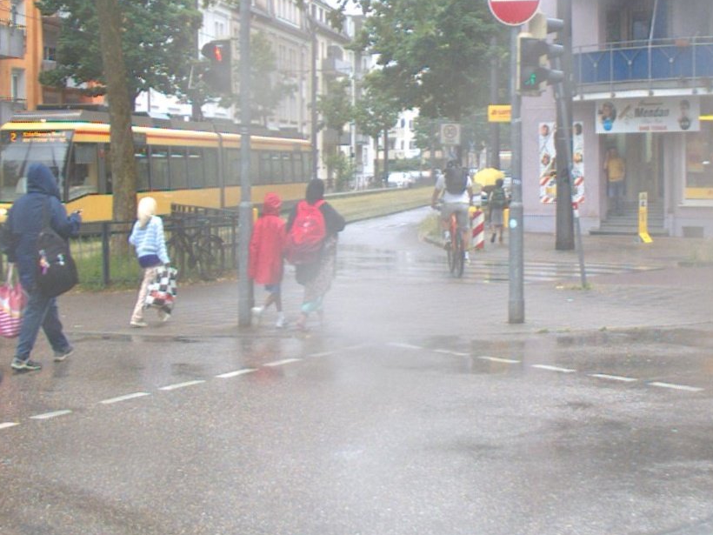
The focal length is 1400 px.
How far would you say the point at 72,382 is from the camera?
36.6 feet

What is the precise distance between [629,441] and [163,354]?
27.0 feet

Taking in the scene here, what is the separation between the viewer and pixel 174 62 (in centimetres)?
5363

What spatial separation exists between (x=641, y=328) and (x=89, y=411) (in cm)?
704

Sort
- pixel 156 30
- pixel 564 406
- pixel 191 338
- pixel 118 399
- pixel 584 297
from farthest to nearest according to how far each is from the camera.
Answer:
pixel 156 30 → pixel 584 297 → pixel 191 338 → pixel 118 399 → pixel 564 406

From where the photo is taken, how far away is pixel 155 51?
53.5 metres

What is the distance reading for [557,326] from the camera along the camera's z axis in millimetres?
14665

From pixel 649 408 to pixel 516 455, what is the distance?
1872 mm

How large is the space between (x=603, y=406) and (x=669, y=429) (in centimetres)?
121

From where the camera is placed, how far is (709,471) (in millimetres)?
7508

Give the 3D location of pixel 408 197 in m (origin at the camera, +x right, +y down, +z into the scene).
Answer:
(0.56, -0.72, 15.15)

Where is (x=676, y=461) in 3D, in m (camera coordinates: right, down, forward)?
(1.74, 1.01, 7.62)

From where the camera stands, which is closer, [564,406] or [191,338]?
[564,406]

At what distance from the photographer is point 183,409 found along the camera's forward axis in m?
9.69

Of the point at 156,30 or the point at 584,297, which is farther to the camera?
the point at 156,30

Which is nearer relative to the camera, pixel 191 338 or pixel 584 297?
pixel 191 338

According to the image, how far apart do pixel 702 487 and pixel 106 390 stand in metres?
4.98

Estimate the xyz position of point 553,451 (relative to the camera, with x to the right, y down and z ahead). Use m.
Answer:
(1.12, 1.00, 8.03)

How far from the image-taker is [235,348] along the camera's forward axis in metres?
13.4

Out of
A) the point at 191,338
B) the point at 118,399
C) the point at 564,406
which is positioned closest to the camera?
the point at 564,406

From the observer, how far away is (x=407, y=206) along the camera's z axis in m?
15.2

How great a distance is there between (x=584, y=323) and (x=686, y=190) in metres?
20.3

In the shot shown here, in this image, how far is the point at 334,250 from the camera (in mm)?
14889
